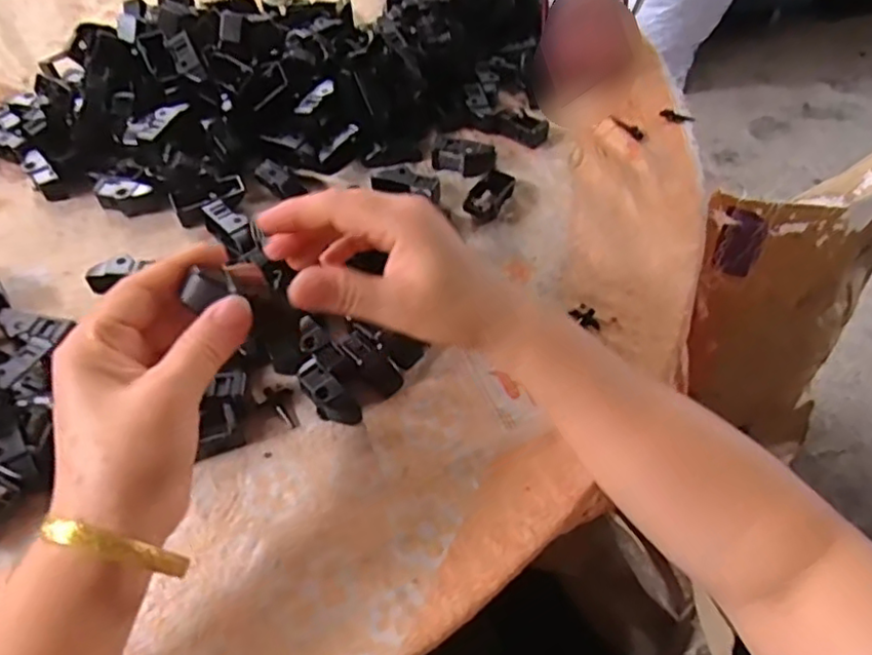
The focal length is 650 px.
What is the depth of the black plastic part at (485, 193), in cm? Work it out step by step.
Opposite edges: (508, 174), (474, 221)
Actual size ~ 4.3 cm
Apparent size = sqrt((508 - 474)**2 + (221 - 174)**2) = 58 px
Distance = focal length * actual size / apparent size = 650 * 4.3 / 58 = 48.2 cm
